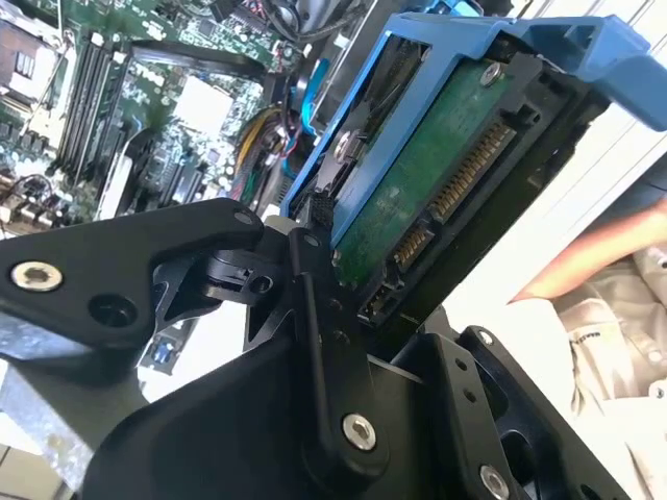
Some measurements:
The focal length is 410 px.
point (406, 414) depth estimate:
82 mm.
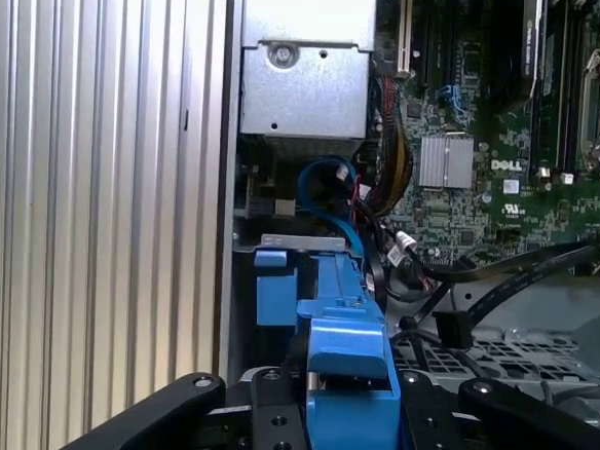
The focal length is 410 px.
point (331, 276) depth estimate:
183 mm.
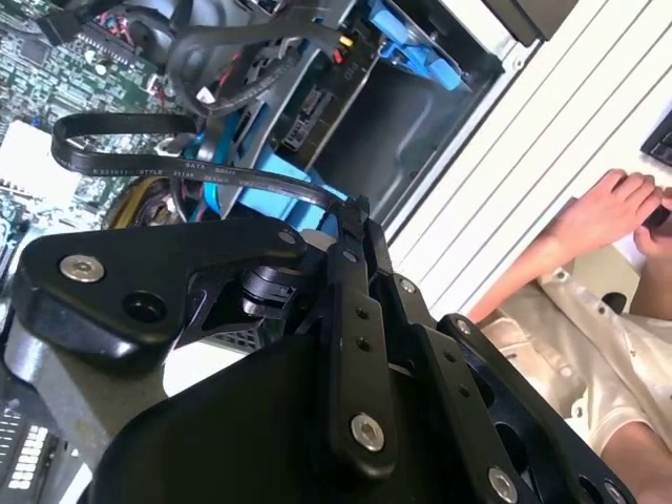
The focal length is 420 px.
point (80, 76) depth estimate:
252 mm.
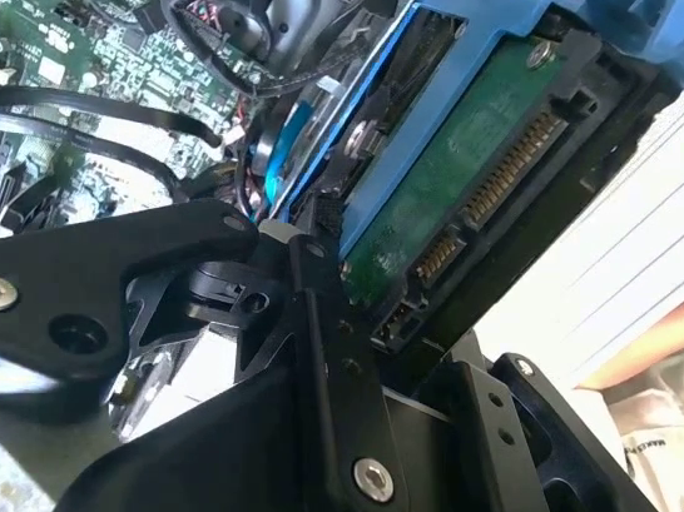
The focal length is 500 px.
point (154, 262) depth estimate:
85 mm.
